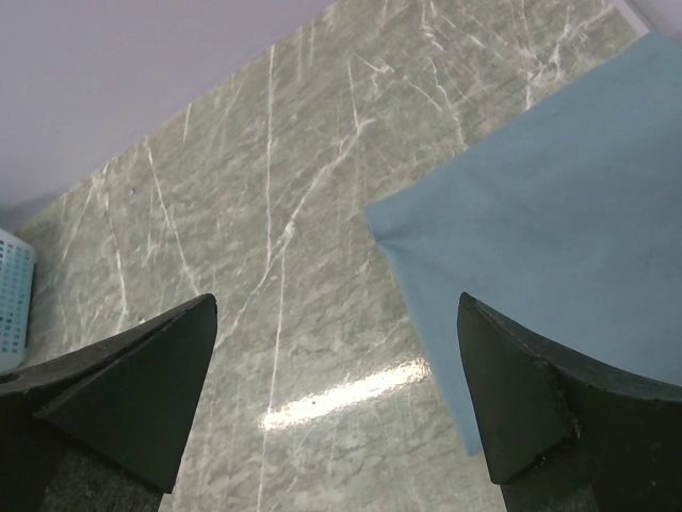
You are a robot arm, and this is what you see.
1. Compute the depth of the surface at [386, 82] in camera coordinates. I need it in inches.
Close to 18 in.
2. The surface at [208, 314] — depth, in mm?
Around 141 mm.
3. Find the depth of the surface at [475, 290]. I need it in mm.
Close to 324 mm.
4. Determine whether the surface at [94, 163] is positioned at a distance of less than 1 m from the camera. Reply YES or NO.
YES
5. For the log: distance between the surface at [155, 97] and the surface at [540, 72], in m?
I get 0.49 m.
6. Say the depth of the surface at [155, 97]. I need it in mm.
It's about 581 mm away.
